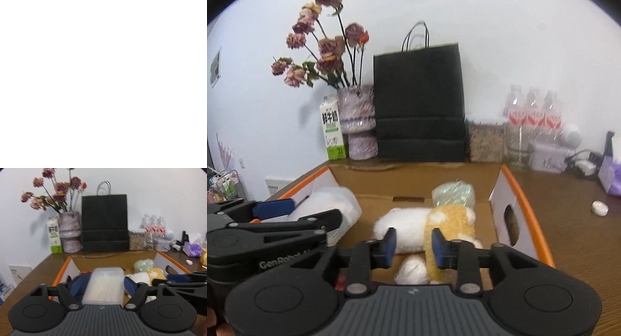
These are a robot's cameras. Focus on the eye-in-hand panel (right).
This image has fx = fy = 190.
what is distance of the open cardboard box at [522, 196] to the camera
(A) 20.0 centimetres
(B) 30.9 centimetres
(A)
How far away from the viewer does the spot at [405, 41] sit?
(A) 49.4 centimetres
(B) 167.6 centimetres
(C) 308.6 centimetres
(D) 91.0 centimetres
(A)
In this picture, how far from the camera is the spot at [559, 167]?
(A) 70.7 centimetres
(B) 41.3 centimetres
(B)
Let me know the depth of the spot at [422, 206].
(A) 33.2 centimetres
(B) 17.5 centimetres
(A)
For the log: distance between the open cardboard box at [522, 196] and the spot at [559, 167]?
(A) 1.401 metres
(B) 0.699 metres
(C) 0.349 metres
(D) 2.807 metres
(C)
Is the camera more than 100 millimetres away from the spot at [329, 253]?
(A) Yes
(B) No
(B)
